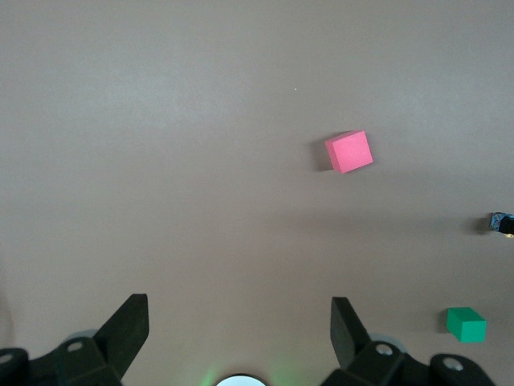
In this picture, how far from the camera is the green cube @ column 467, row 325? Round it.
Somewhere near 25 in.
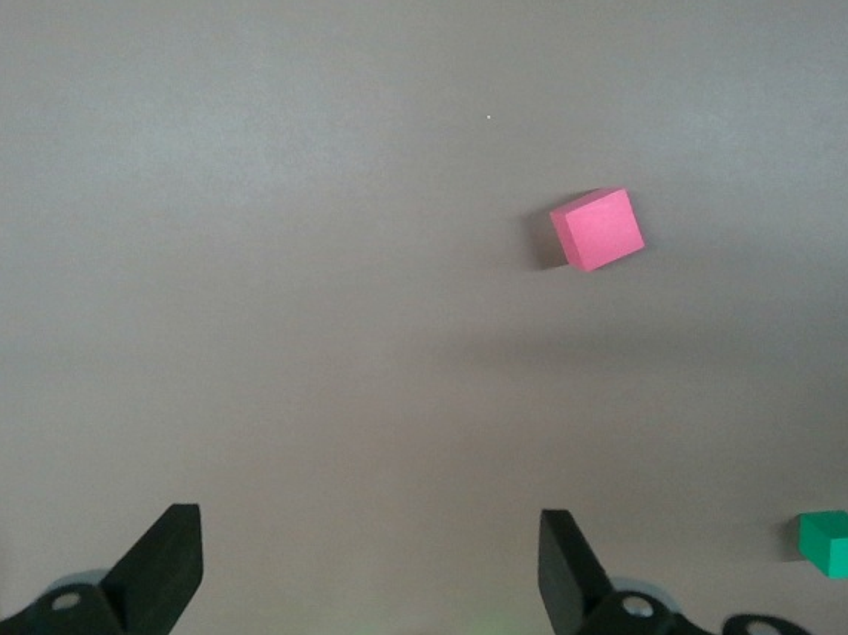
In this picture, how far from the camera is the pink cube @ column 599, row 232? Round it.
Somewhere near 21 in.
